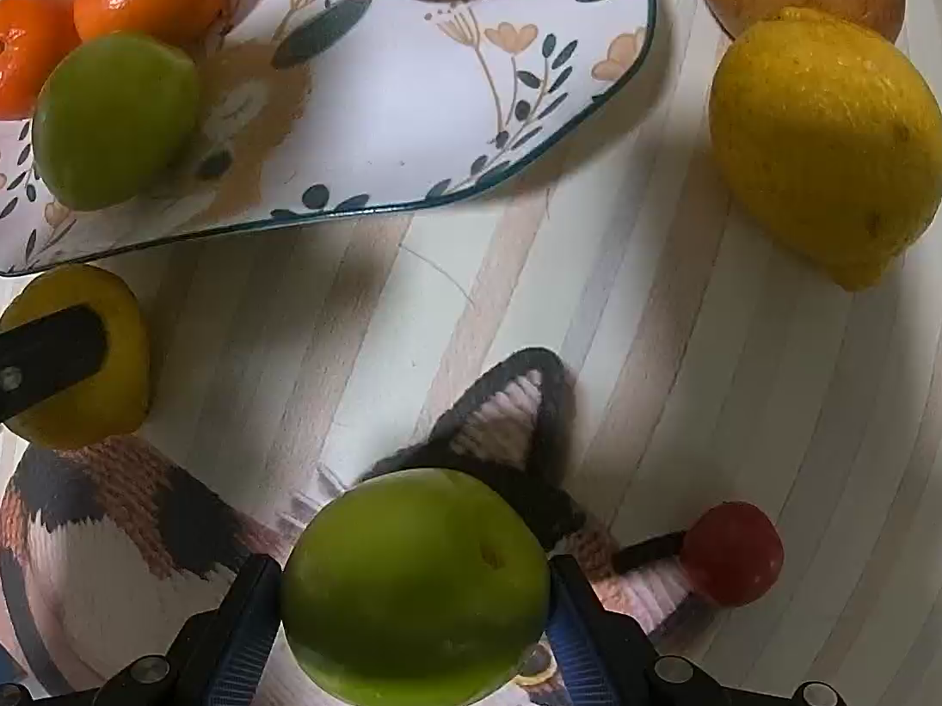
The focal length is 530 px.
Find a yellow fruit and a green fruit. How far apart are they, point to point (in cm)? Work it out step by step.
Yellow fruit: pixel (104, 405), depth: about 13.5 cm
Green fruit: pixel (415, 583), depth: about 8.9 cm
Difference across the image: about 9.5 cm
Depth difference = 13.5 - 8.9 = 4.6 cm
Distance = sqrt(difference across the image^2 + depth difference^2) = sqrt(9.5^2 + 4.6^2) = 10.6 cm
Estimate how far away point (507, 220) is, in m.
0.132
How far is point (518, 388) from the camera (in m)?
0.134
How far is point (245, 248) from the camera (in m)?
0.153
